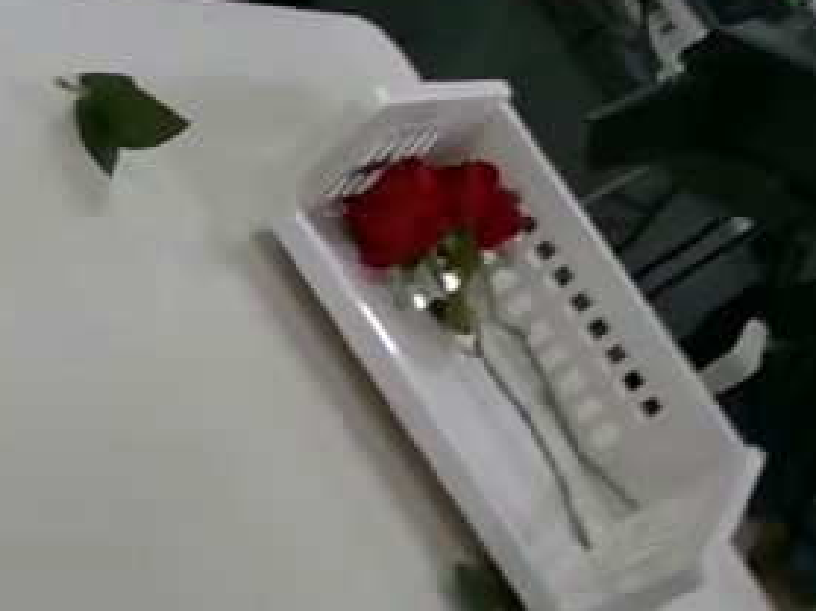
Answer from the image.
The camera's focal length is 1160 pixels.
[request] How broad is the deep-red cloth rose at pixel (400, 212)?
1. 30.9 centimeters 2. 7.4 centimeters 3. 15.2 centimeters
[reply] 2
